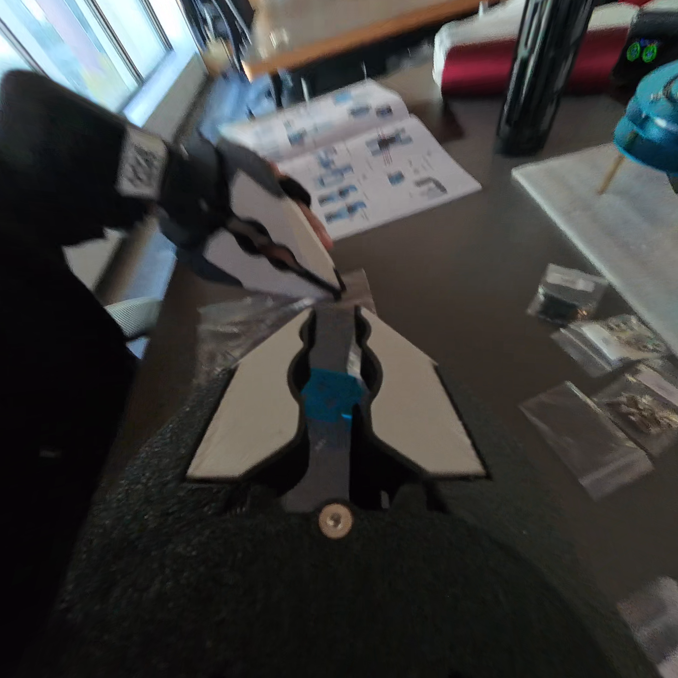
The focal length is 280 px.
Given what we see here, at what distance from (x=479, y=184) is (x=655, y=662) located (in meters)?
0.374

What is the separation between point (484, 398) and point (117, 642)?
20.9 cm

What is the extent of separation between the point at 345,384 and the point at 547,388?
13.9 cm

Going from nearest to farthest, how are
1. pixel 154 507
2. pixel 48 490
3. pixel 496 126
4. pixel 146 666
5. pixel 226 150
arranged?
pixel 146 666 → pixel 154 507 → pixel 226 150 → pixel 48 490 → pixel 496 126

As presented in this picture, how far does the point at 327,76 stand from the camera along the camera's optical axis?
1.153 m

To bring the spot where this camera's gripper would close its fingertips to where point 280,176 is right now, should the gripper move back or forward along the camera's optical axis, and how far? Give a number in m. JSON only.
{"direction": "forward", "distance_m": 0.035}

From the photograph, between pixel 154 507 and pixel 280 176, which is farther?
pixel 280 176

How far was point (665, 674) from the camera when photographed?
12.1 centimetres

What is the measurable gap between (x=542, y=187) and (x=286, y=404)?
353 millimetres

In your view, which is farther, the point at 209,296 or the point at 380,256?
the point at 209,296

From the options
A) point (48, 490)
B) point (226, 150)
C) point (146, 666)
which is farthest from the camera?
point (48, 490)

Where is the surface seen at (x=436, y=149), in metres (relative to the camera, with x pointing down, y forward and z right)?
(-0.250, 0.376, 0.128)

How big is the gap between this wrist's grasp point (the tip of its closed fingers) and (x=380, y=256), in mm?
167

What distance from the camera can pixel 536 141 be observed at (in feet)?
1.054

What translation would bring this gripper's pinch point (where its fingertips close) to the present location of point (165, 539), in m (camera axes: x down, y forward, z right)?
(0.052, -0.100, -0.031)

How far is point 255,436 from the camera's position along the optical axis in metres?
0.071

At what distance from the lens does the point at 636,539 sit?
5.81 inches

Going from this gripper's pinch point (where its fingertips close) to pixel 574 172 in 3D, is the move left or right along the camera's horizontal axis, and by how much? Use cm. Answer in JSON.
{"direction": "right", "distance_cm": 24.4}

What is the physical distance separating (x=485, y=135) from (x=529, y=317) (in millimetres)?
292

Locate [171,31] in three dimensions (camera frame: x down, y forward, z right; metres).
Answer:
(-3.603, 3.338, -1.962)

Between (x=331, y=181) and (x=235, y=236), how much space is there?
0.260m

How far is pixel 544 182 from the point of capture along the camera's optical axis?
29.6 centimetres

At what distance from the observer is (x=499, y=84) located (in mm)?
394

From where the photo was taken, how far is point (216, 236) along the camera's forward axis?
0.189 meters

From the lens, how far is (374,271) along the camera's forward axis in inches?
11.32

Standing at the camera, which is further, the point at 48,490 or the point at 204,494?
the point at 48,490

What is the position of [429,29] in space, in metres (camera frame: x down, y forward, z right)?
(-0.859, 0.788, 0.250)
